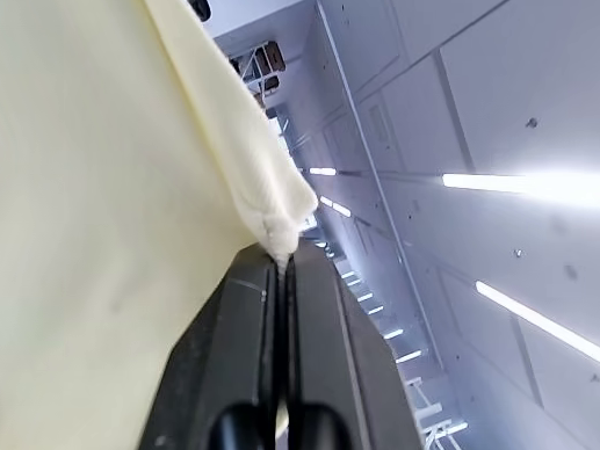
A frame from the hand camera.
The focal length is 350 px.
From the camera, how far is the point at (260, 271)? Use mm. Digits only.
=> 73
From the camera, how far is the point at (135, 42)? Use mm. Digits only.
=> 91
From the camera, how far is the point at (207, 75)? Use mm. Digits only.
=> 82
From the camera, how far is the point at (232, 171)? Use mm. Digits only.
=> 82
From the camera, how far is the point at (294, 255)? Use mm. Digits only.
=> 76
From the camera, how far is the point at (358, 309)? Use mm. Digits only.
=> 68
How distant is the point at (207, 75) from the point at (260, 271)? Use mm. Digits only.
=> 47
